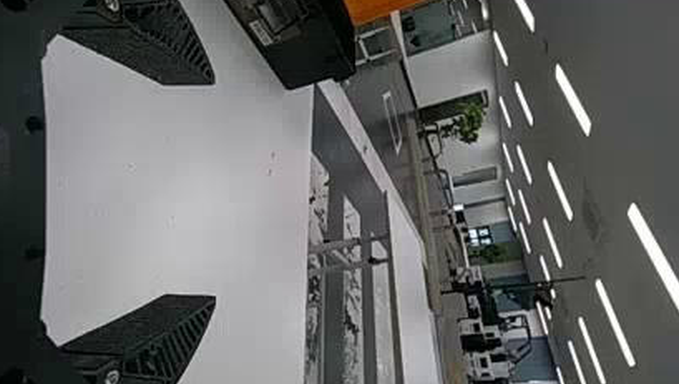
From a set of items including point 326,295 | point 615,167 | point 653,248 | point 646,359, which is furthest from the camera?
point 646,359

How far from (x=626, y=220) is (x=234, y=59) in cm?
510.2

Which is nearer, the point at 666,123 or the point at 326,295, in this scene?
the point at 326,295

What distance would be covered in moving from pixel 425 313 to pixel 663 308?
3.841 m

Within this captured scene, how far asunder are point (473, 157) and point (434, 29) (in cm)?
403.9

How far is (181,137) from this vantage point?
1.428ft

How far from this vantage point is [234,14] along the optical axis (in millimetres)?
608

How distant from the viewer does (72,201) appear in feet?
0.981

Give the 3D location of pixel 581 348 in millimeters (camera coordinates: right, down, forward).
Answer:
(5279, 3401, 7701)

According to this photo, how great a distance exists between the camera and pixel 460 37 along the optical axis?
842.7 centimetres

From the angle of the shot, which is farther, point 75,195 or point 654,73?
point 654,73

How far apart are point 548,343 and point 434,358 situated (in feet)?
38.654

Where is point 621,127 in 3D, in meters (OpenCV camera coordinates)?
(3.030, -0.697, 3.759)

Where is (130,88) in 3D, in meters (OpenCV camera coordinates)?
(-0.219, -0.108, 0.379)

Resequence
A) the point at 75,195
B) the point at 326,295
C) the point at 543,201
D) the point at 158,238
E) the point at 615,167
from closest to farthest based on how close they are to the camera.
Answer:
the point at 75,195, the point at 158,238, the point at 326,295, the point at 615,167, the point at 543,201

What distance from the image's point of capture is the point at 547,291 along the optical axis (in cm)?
605.6

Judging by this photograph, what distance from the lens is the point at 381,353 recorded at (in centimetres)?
323.7

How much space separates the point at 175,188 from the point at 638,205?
480.3 cm

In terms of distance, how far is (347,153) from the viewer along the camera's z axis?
367.3 cm

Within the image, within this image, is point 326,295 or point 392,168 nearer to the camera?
point 326,295

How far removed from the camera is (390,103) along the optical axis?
7.150 m

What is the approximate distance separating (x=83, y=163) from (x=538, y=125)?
8.131m

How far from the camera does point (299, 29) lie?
0.613 m
